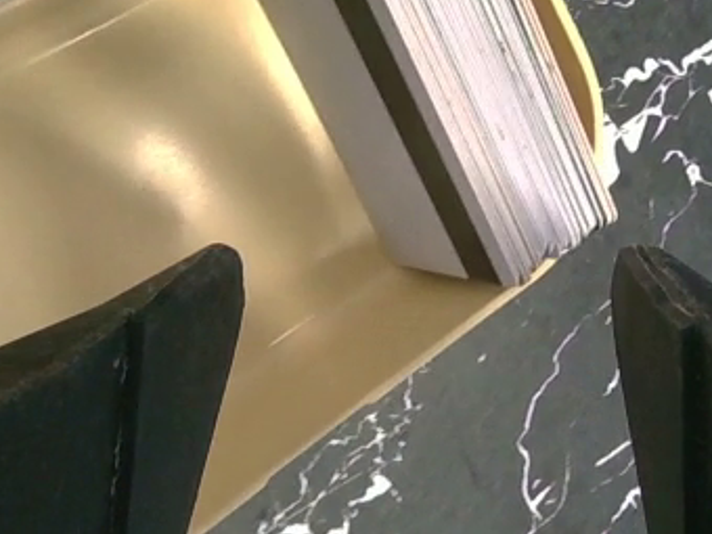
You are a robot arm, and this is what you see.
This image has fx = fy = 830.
> how far the tan tray at (47, 147) from gripper fingers
I need it in mm.
89 mm
